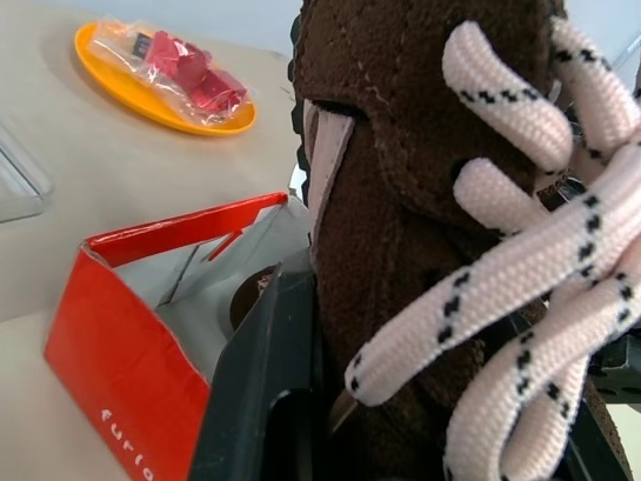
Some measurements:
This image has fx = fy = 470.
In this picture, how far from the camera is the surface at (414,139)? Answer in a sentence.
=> From where the picture was taken, the surface at (414,139) is about 6.0 centimetres away.
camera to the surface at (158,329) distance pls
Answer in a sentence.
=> The estimated depth of the surface at (158,329) from the camera is 18.4 centimetres.
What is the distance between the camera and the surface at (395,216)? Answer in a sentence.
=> The image puts the surface at (395,216) at a depth of 6.1 centimetres.
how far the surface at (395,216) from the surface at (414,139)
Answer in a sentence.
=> The direct distance between the surface at (395,216) and the surface at (414,139) works out to 1.0 centimetres.
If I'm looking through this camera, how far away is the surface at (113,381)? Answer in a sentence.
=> Seen from the camera, the surface at (113,381) lies at a depth of 20.5 centimetres.
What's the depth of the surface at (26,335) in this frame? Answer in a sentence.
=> The surface at (26,335) is at a depth of 23.6 centimetres.
